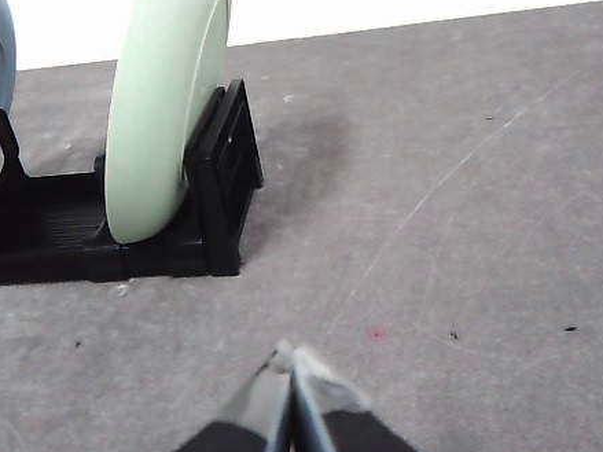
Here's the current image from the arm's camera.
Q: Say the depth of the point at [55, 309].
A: about 35.8 cm
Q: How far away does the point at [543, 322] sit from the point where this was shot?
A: about 29.6 cm
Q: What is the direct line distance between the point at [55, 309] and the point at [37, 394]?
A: about 6.8 cm
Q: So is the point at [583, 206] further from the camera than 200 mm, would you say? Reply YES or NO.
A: YES
